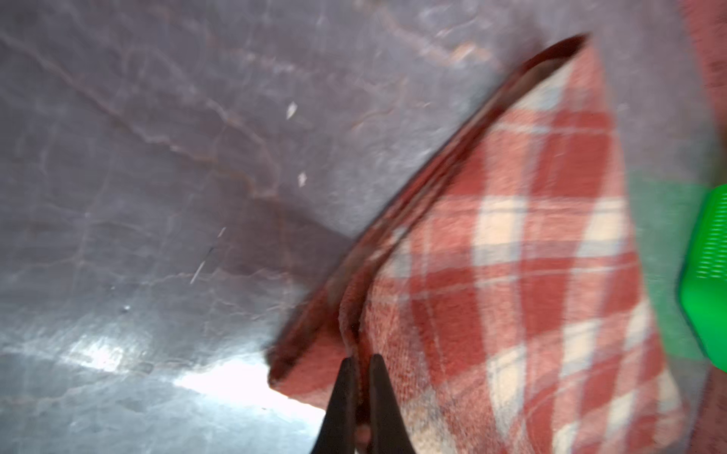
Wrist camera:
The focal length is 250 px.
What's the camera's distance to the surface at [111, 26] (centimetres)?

8.9 centimetres.

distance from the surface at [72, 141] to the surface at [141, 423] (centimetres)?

10.3 centimetres.

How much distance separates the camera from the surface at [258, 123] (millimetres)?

112 millimetres.

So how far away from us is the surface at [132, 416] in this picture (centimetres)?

10.1 centimetres.

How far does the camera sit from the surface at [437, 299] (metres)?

0.148 metres.

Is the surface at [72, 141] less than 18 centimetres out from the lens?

Yes.

